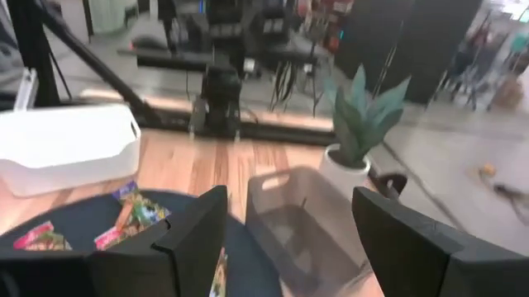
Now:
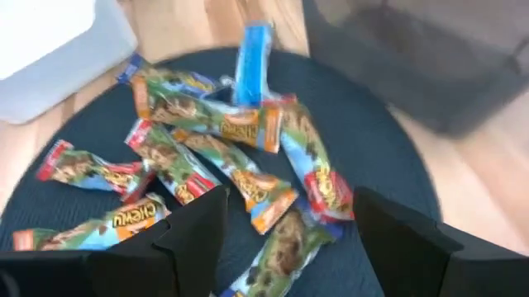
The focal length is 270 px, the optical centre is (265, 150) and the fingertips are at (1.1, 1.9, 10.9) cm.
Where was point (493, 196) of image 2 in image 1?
out of view
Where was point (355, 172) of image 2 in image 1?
out of view
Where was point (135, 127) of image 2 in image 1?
[108, 231]
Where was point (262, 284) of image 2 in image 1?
out of view
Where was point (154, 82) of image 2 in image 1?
[137, 206]
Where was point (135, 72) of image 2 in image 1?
[127, 193]
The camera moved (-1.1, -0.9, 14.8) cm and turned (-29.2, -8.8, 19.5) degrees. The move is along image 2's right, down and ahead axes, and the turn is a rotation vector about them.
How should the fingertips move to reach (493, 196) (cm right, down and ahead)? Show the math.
Match in image 1: out of view, so can't triangulate
Depth by eye ≈ 20.0 cm
Right of the camera ≈ 17.2 cm
Down from the camera ≈ 3.4 cm
From the fingertips = (right, down, depth) - fingertips = (17.2, 3.4, 20.0) - (1.1, 1.9, 10.9) = (16.1, 1.5, 9.1) cm
Between the fingers? no
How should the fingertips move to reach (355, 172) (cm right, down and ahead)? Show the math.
Match in image 1: out of view, so can't triangulate
Depth by eye ≈ 22.3 cm
Right of the camera = (x - centre x) * depth / focal length = (355 - 265) * 22.3 / 270 = 7.4 cm
Down from the camera = (y - centre y) * depth / focal length = (172 - 150) * 22.3 / 270 = 1.8 cm
From the fingertips = (right, down, depth) - fingertips = (7.4, 1.8, 22.3) - (1.1, 1.9, 10.9) = (6.3, -0.1, 11.4) cm
Between the fingers? no
